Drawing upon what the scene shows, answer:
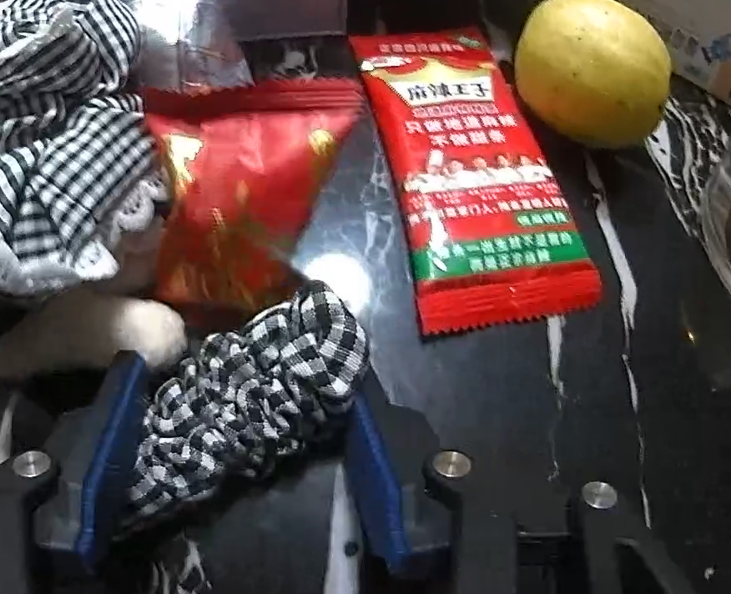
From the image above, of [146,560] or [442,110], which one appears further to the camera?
[442,110]

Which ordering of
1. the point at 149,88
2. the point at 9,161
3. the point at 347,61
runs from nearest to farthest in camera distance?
the point at 9,161
the point at 149,88
the point at 347,61

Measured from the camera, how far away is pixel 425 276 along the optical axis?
0.469ft

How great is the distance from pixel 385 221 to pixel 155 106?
78 millimetres

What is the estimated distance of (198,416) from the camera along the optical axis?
0.343 ft

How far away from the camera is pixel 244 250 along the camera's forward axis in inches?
4.43

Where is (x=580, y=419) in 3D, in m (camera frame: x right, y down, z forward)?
(0.061, 0.035, 0.133)

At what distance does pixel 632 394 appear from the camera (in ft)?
0.448

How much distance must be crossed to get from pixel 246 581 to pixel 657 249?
16.1cm

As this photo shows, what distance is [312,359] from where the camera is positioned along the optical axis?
0.347 feet

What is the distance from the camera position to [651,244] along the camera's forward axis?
162mm

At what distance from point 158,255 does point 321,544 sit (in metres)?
0.081

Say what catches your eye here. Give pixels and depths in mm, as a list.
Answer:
- red snack packet (245, 193): 109 mm

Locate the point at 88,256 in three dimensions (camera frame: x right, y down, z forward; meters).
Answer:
(-0.057, -0.008, 0.096)

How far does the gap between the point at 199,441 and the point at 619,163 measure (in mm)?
174

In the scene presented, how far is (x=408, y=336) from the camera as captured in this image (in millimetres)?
142

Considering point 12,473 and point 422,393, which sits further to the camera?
point 422,393

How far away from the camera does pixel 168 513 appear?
10.0cm
